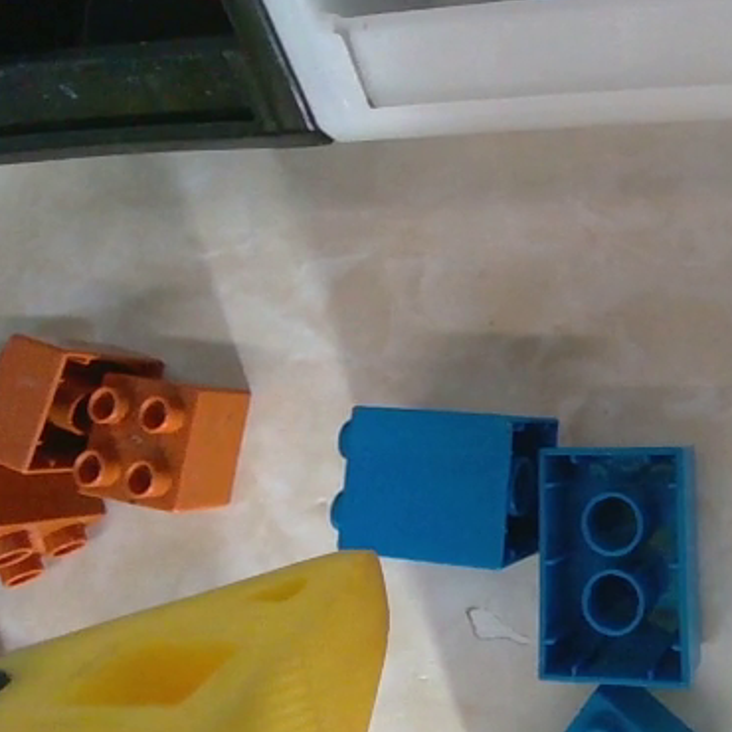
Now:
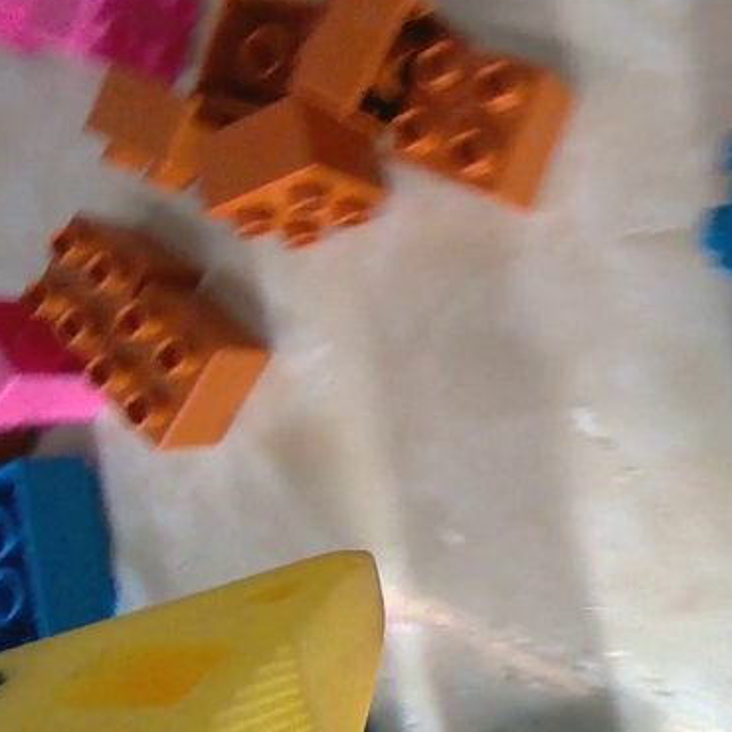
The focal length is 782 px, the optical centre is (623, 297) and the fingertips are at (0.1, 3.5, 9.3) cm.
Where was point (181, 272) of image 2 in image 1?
out of view
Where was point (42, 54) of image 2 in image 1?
out of view
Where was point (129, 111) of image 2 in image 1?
out of view
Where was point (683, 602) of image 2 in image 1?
out of view
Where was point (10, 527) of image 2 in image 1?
out of view
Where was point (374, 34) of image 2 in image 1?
[39, 393]
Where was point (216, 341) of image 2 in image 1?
out of view
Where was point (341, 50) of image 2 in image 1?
[10, 413]
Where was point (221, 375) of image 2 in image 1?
out of view
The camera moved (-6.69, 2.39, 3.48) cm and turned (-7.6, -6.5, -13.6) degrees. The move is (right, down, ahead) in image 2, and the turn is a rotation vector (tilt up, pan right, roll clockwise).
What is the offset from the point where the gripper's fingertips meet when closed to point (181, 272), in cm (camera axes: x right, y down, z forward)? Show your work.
Same point in image 1: out of view, so can't triangulate
Depth by eye ≈ 21.3 cm
Right of the camera ≈ -12.2 cm
Down from the camera ≈ -0.7 cm
From the fingertips = (right, down, depth) − fingertips = (-12.2, -0.7, 21.3) − (0.1, 3.5, 9.3) = (-12.3, -4.2, 12.0) cm
Is that point where the fingertips would close? no
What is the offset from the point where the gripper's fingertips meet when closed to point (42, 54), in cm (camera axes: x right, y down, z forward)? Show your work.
Same point in image 1: out of view, so can't triangulate
Depth by eye ≈ 24.9 cm
Right of the camera ≈ -18.8 cm
Down from the camera ≈ -7.9 cm
From the fingertips = (right, down, depth) − fingertips = (-18.8, -7.9, 24.9) − (0.1, 3.5, 9.3) = (-18.9, -11.4, 15.6) cm
Is that point where the fingertips would close? no
